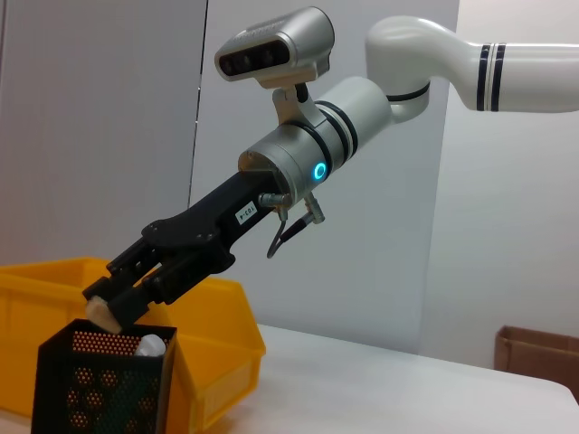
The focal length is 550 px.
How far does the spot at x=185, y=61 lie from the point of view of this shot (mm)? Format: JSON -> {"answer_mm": 869}
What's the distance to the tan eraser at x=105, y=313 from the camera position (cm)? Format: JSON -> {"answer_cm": 36.1}
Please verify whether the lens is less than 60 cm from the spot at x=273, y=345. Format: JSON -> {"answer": false}
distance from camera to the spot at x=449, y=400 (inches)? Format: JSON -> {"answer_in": 24.3}
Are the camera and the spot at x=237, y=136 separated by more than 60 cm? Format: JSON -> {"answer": true}
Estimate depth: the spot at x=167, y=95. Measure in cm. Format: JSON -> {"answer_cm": 83.1}
